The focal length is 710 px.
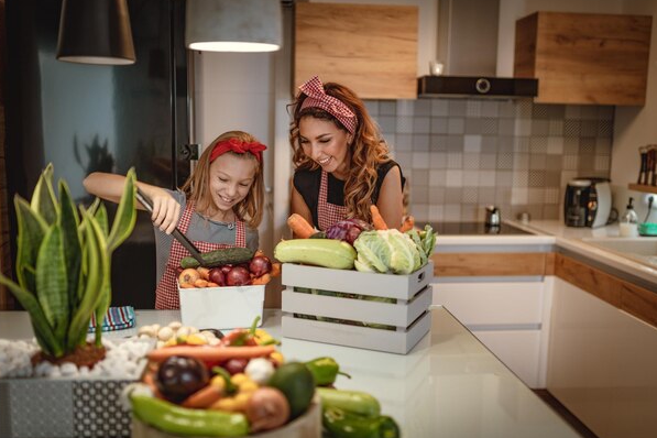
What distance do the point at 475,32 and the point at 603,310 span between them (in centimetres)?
158

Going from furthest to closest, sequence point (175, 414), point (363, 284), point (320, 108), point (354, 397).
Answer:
point (320, 108)
point (363, 284)
point (354, 397)
point (175, 414)

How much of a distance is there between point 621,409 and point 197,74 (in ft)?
8.52

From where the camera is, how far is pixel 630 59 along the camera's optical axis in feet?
12.0

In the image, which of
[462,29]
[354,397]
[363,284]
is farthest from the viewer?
[462,29]

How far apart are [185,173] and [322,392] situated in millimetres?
2095

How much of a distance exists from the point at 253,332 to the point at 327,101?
1066 mm

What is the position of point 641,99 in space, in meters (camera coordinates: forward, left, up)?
(3.71, -1.63, 0.62)

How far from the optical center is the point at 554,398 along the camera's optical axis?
363 centimetres

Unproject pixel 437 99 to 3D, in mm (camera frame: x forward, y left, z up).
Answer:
(3954, -605, 663)

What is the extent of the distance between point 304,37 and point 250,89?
518mm

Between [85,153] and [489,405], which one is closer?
[489,405]

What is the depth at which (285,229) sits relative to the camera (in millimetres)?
3642

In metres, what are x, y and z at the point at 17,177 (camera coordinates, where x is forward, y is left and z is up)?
(3.09, 1.35, 0.18)

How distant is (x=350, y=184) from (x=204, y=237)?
0.52m

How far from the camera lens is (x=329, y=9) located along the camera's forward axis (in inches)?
134

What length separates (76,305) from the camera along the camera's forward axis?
125cm

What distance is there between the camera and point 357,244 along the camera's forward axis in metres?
1.62

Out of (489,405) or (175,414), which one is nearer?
(175,414)

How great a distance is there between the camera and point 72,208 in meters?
1.25

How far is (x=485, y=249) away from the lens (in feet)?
11.5

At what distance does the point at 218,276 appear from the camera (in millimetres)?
1703

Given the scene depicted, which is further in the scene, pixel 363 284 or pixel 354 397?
pixel 363 284
